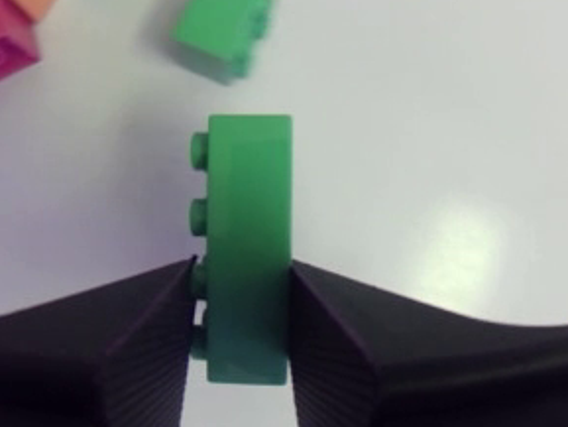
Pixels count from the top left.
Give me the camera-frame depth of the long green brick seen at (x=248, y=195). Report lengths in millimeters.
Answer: approx. 102 millimeters
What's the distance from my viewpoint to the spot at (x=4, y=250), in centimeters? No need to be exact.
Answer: approx. 14 centimeters
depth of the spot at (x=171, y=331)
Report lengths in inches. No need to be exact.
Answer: approx. 3 inches
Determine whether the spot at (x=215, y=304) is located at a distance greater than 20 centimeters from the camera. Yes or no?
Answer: no
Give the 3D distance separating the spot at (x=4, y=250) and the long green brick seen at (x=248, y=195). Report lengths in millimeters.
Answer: approx. 107 millimeters
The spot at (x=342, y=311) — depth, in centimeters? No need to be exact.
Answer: approx. 7 centimeters
